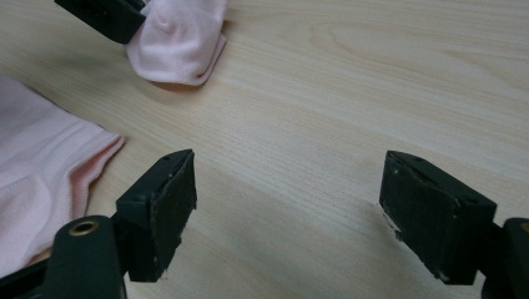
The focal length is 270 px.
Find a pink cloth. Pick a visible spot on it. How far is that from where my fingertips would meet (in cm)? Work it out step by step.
Where the fingertips would meet: pixel (285, 170), depth ≈ 11.2 cm
Pink cloth: pixel (175, 46), depth ≈ 16.6 cm
Ahead = object depth − fingertip depth = 16.6 − 11.2 = 5.4 cm
Right of the fingertips ≈ -6.3 cm
Down from the fingertips ≈ -7.2 cm
Straight-line distance = √(ahead² + right² + down²) = √(5.4² + (-6.3)² + (-7.2)²) = 11.0 cm
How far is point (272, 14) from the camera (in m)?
0.204
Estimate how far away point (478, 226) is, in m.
0.062
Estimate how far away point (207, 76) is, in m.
0.175
